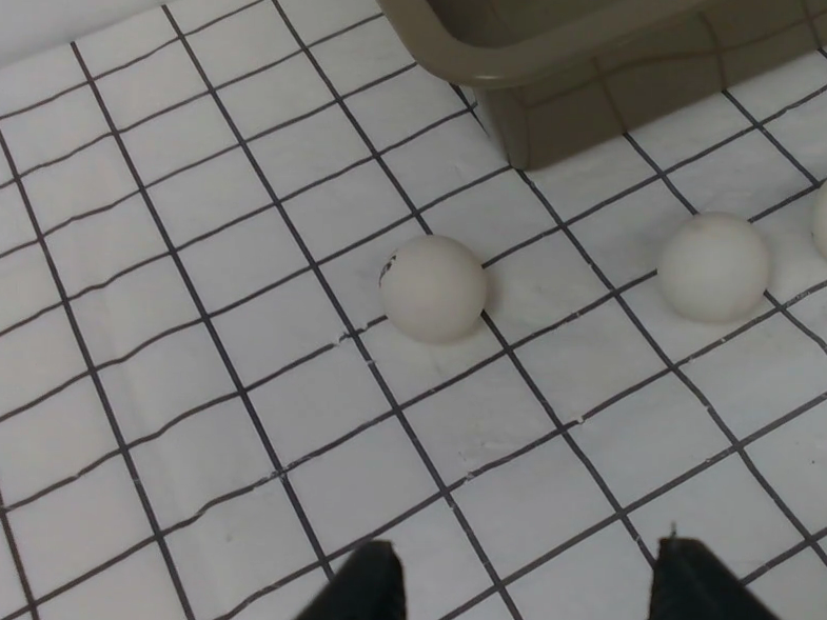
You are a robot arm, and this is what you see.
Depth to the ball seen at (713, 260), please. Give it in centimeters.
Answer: Approximately 33.4 centimeters.
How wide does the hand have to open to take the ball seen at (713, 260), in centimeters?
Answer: roughly 3.9 centimeters
